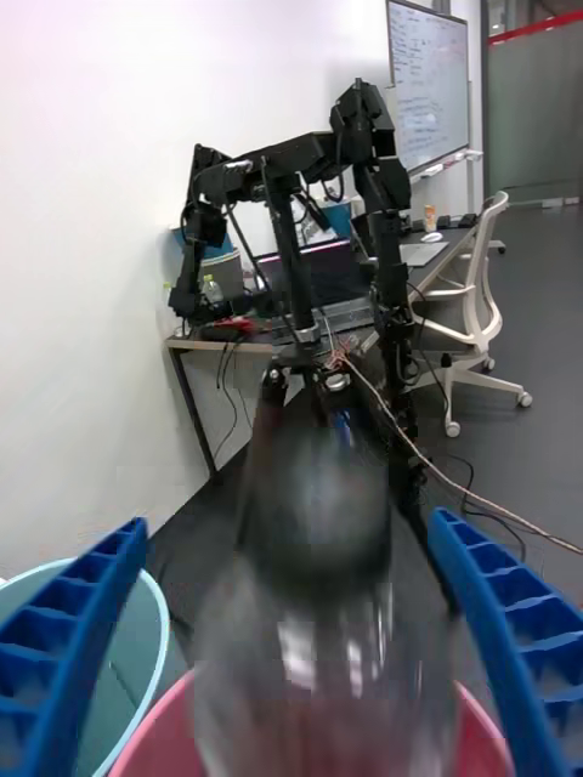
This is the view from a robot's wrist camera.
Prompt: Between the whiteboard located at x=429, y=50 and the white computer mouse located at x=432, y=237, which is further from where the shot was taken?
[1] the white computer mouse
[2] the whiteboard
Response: [2]

